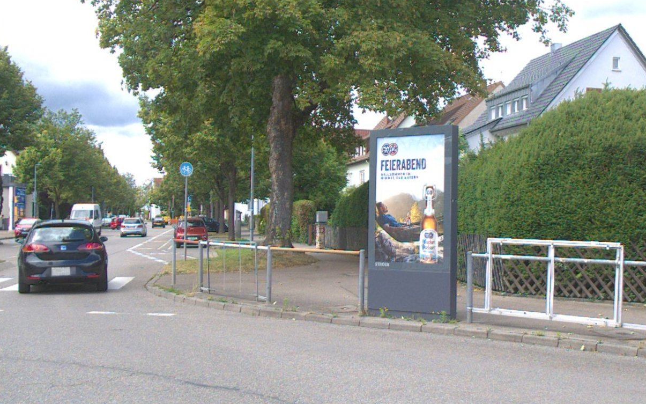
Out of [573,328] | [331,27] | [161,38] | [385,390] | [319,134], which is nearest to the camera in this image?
[385,390]

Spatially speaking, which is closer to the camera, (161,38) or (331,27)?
(331,27)

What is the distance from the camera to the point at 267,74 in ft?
69.4

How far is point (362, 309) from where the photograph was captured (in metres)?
12.7

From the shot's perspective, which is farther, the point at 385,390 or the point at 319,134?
the point at 319,134

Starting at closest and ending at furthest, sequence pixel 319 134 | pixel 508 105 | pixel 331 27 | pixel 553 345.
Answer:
pixel 553 345
pixel 331 27
pixel 319 134
pixel 508 105

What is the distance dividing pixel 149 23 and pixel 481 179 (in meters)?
14.2

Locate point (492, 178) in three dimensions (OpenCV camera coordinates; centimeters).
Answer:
(299, -39, 1508)

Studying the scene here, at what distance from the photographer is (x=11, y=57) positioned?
165 feet

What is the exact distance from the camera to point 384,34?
2001 cm

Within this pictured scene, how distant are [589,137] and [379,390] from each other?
7.46 m

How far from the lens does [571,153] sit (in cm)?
1381

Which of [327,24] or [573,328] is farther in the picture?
[327,24]

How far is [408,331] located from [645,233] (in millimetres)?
4495

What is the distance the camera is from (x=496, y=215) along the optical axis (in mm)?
14866

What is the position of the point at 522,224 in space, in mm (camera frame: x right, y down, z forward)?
(3347, 357, 14380)

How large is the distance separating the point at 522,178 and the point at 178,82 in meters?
14.7

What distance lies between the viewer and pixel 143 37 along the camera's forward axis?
25.6 m

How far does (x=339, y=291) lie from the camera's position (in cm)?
1560

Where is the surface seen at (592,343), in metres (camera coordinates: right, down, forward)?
(3.11, 1.56, 9.83)

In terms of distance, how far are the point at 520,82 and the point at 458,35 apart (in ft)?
107

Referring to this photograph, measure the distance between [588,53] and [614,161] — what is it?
38.8 metres

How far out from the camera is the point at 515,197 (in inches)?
565
